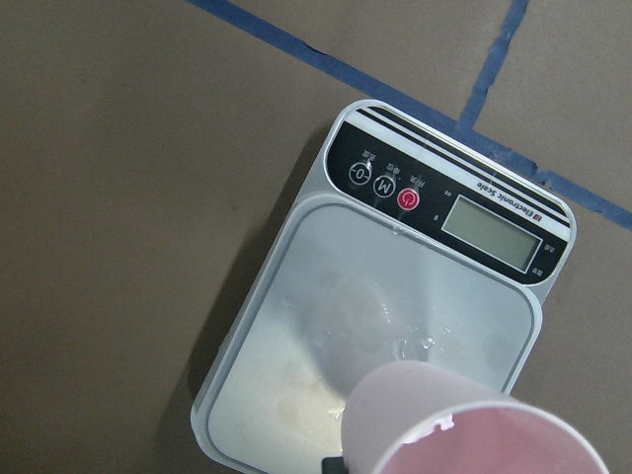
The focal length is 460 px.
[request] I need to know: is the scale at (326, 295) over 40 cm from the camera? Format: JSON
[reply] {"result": false}
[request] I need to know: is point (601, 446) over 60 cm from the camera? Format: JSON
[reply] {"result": false}
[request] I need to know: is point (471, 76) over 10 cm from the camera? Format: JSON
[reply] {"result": true}
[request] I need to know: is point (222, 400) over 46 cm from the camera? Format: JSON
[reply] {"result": false}
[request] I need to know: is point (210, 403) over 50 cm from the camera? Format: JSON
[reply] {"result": false}
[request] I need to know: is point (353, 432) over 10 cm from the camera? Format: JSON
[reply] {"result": true}
